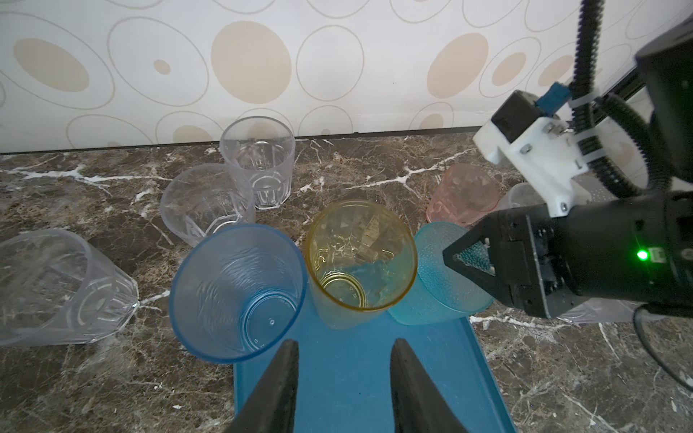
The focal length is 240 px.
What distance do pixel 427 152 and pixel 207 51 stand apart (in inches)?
14.46

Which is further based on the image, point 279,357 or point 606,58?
point 606,58

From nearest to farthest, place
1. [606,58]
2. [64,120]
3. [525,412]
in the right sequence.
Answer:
[525,412], [64,120], [606,58]

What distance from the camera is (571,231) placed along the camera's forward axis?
0.151 meters

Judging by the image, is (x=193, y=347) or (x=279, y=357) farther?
(x=193, y=347)

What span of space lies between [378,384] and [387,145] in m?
0.343

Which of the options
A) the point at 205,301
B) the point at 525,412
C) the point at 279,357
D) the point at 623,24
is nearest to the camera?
the point at 279,357

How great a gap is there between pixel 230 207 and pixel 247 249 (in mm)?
158

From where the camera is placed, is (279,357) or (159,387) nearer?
(279,357)

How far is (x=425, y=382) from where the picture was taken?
0.236 ft

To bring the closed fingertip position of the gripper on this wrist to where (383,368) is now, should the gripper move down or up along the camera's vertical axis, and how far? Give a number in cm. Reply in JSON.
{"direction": "down", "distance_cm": 10.5}

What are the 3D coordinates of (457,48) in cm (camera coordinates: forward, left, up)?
(39.2, -18.4, 25.5)

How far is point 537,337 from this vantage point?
0.316 metres

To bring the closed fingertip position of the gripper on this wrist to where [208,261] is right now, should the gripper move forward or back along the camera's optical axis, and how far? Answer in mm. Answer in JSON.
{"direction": "forward", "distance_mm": 75}

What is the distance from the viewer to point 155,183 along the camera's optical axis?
1.112ft

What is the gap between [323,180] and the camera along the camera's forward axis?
1.258 ft

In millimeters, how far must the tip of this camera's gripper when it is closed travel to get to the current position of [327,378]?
195

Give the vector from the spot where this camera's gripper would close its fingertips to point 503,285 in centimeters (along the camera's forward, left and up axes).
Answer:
(7.7, -11.4, 0.6)

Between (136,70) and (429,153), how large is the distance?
17.70 inches

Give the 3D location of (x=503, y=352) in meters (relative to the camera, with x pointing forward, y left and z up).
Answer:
(0.301, -0.198, -0.157)

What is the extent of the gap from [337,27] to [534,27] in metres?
0.326

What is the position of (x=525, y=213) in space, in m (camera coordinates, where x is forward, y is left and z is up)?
(0.151, -0.113, 0.002)

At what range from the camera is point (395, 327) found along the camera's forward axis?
0.951ft

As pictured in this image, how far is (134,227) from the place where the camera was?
1.006ft

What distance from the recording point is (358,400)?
25.0 centimetres

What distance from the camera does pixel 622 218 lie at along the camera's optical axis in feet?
0.440

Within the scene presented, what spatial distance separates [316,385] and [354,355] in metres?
0.049
